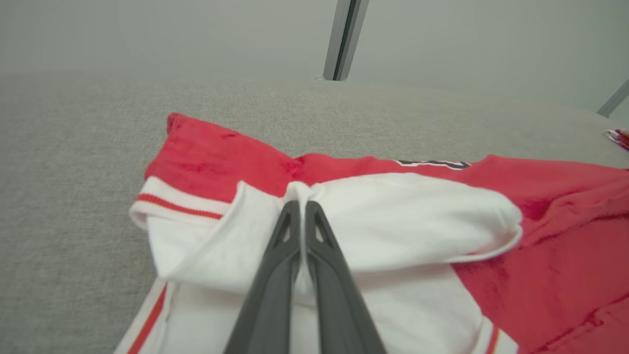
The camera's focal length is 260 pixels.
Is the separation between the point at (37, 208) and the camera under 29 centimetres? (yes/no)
Yes
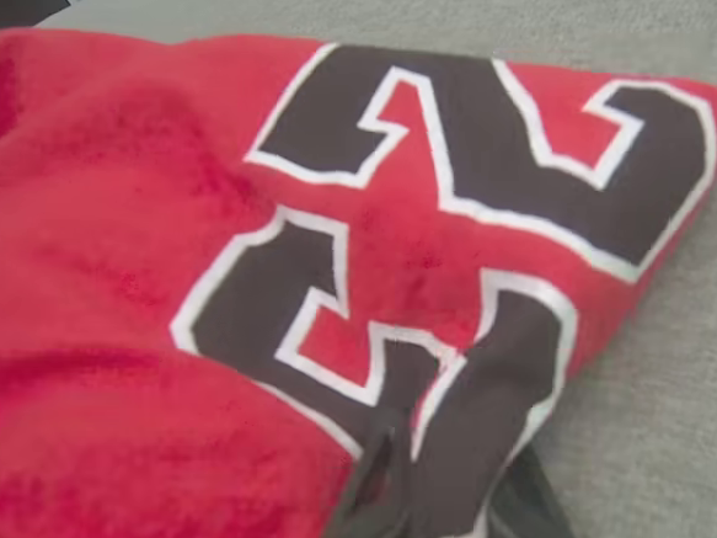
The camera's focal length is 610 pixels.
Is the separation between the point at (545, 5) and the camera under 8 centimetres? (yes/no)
No
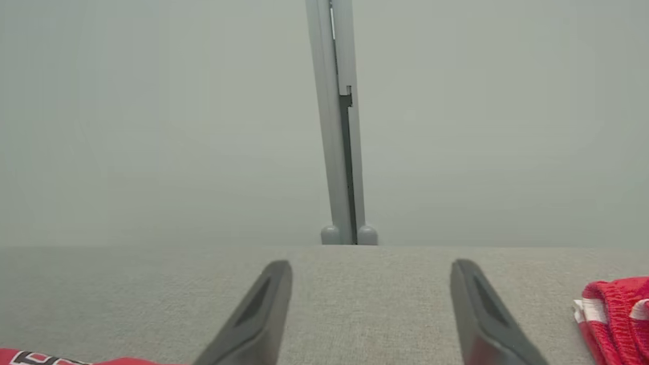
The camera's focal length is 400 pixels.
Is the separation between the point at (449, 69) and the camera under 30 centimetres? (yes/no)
No
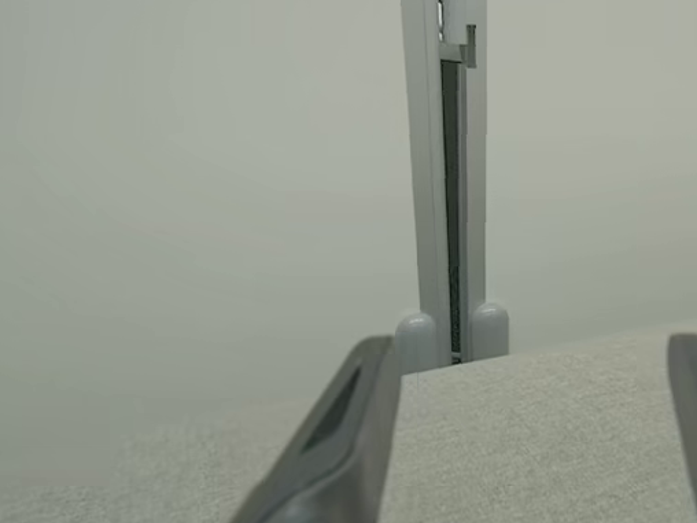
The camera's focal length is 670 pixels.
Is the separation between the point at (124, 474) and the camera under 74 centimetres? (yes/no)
Yes
